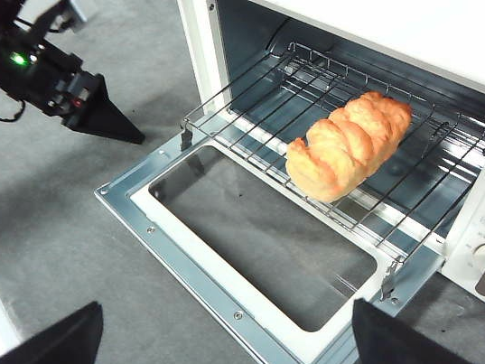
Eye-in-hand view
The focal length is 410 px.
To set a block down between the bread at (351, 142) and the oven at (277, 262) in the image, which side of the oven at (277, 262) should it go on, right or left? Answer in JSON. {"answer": "right"}
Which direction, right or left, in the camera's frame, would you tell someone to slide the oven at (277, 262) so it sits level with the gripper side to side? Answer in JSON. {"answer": "left"}
